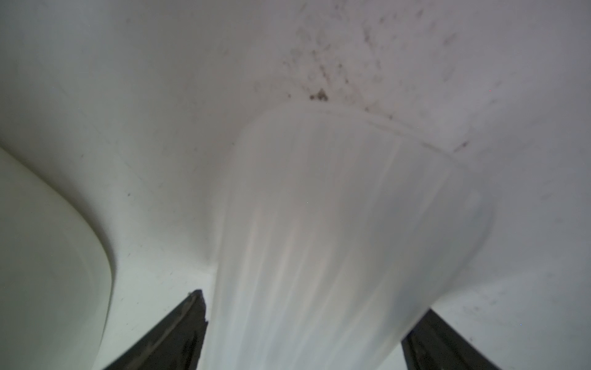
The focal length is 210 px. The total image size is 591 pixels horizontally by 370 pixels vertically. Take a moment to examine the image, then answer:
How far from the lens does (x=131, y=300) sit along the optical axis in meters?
0.130

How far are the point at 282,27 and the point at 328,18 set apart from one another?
0.014 meters

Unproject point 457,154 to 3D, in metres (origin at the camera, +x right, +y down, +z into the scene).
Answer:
(0.053, -0.009, 0.067)

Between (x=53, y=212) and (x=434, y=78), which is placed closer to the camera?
(x=434, y=78)

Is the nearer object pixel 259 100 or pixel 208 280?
pixel 259 100

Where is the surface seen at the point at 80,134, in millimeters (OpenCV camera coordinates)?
(-92, -20, 88)

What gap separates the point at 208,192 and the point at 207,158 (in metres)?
0.015

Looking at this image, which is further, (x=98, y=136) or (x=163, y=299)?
(x=163, y=299)

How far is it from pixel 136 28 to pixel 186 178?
0.050m

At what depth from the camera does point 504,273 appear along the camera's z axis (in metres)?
0.079

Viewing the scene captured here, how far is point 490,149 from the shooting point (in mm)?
65

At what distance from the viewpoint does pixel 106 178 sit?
9.5 centimetres

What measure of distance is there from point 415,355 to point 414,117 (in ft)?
0.281

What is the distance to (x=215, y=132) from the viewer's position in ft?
0.256

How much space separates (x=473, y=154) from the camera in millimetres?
66

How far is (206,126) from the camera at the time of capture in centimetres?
7.7

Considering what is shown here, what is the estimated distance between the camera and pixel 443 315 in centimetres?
9.2
